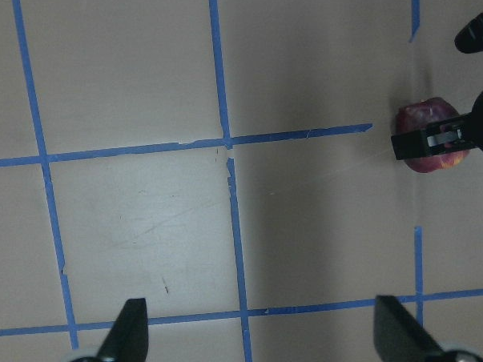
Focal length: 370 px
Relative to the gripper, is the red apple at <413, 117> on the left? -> no
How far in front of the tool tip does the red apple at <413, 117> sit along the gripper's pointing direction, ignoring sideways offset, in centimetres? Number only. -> 27.4
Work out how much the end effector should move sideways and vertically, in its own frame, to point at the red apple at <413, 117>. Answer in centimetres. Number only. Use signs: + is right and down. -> [19.4, -8.8]
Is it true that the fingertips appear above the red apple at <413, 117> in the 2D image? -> no
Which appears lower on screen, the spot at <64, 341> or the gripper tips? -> the spot at <64, 341>
